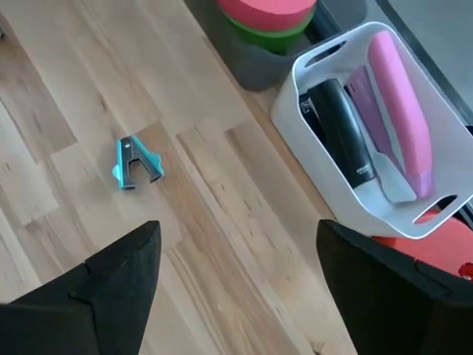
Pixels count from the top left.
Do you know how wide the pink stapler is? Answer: 1.2 inches
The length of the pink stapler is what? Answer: 6.8 inches
